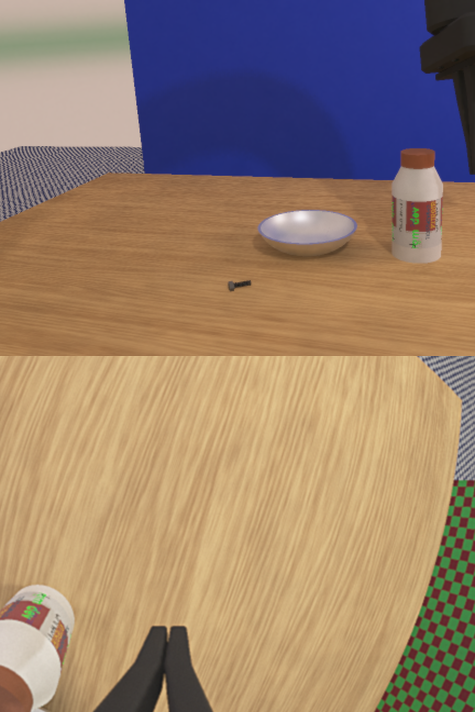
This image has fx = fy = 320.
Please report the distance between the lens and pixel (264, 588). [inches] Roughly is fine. 9 inches
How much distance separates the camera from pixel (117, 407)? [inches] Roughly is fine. 7 inches
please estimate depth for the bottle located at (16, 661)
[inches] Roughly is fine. 4 inches
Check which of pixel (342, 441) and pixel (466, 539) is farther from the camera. pixel (466, 539)
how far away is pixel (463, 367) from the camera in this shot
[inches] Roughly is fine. 63 inches
